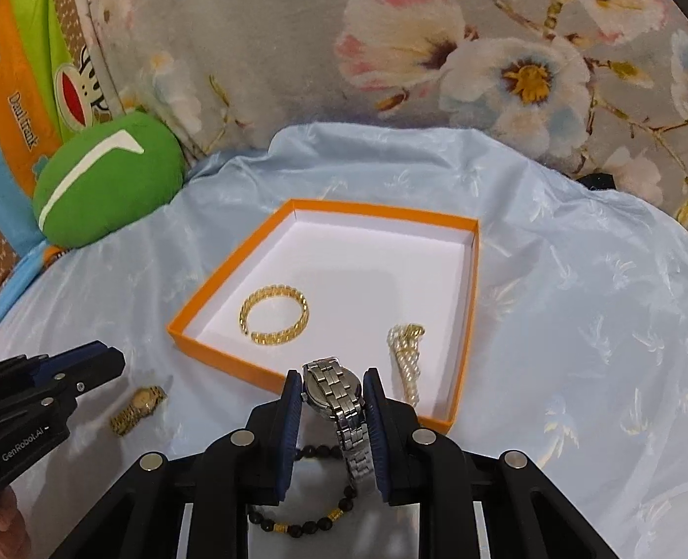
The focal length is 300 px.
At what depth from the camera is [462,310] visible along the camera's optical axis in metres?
0.23

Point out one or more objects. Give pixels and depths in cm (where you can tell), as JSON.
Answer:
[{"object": "black bead bracelet", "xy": [312, 513]}, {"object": "orange box", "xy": [223, 356], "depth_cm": 18.4}, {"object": "green plush cushion", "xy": [108, 179], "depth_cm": 41.8}, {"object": "gold bangle", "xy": [274, 315]}, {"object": "gold watch", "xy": [140, 409], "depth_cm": 17.2}, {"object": "colourful printed bag", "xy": [12, 107]}]

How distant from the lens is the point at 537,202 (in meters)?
0.29

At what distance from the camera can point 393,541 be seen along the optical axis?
0.367 ft

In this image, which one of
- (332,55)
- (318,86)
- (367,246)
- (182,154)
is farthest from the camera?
(182,154)

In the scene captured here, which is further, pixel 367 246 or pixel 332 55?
pixel 332 55

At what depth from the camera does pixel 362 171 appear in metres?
0.39

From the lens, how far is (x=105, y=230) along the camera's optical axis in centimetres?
42.8

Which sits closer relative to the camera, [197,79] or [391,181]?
[391,181]

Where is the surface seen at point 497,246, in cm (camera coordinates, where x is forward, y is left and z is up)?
(27.7, -15.3, 3.5)

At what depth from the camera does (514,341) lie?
196 mm

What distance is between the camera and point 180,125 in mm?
494

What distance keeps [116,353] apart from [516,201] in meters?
0.38

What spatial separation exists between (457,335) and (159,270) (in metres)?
0.32

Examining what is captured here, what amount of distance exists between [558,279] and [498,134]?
23.9 cm

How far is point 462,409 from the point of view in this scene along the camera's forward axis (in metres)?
0.17

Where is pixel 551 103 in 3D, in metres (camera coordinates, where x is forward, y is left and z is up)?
(0.285, -0.276, 0.241)
